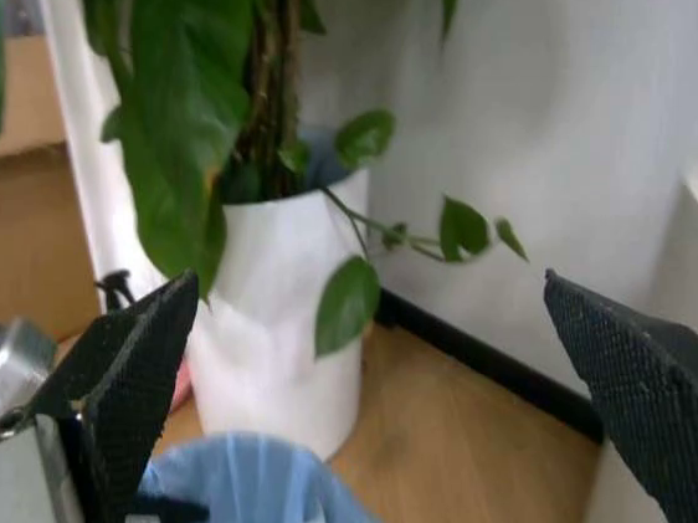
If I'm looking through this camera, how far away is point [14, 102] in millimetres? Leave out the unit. 795
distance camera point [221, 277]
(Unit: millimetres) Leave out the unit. 569
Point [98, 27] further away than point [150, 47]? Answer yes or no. yes
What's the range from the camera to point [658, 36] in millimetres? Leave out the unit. 599
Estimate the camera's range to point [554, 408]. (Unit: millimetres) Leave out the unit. 825
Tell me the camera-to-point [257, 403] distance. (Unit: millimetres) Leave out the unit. 657
